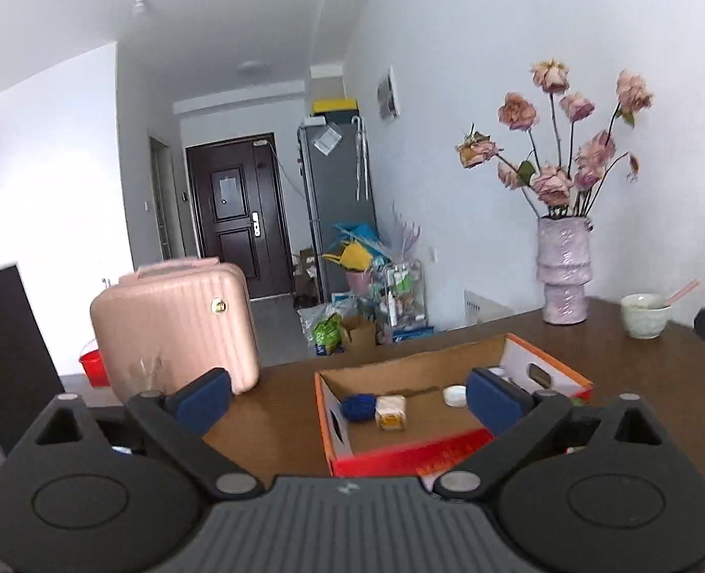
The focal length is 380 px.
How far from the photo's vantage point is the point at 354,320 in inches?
105.29

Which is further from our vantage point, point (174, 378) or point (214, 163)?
point (214, 163)

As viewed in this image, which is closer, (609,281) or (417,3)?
(609,281)

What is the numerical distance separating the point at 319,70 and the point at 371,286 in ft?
7.84

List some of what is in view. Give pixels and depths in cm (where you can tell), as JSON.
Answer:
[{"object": "round white cap", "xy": [455, 396], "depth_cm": 53.5}, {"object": "cream cube-shaped charger", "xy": [391, 413], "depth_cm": 49.5}, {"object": "brown wooden table", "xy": [276, 427], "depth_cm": 54.1}, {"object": "ridged blue cap", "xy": [359, 407], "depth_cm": 54.1}, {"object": "open cardboard box", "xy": [455, 453]}]

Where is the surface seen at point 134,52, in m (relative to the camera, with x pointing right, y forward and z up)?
(-1.818, 2.367, 1.939)

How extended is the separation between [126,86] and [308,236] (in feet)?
9.36

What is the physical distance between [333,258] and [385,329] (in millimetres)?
851

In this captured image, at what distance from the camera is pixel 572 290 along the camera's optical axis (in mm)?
731

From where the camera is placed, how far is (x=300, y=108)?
4.47m

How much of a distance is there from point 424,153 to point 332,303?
58.71 inches

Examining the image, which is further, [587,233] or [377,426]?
[587,233]

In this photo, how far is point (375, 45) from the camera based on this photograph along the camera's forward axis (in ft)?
7.55

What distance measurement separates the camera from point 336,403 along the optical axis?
0.56 meters

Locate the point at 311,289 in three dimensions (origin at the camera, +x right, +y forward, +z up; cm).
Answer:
(-45.1, 421.3, -3.1)

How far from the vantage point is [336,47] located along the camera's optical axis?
307.2 centimetres

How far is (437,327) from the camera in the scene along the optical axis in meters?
2.20

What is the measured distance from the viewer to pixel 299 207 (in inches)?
185.02
